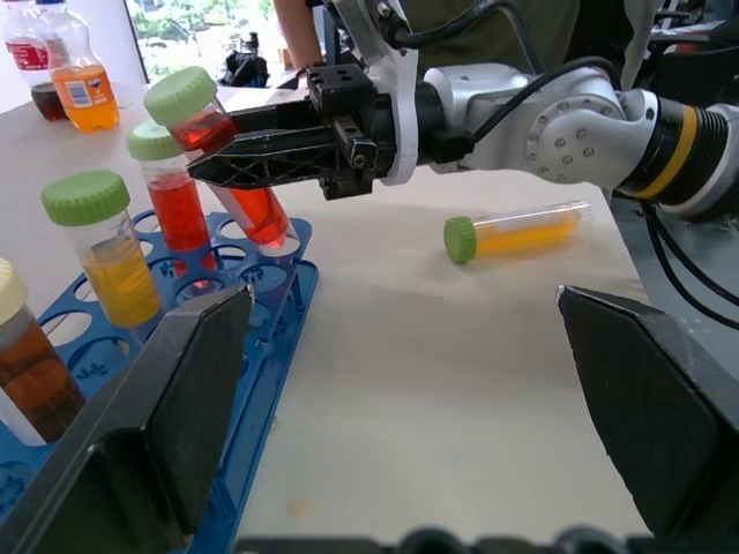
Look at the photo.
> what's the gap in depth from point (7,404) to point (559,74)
0.08 m, approximately.
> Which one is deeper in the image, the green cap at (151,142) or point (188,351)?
The green cap at (151,142) is farther.
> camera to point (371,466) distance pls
The camera is 0.23 m from point (371,466).
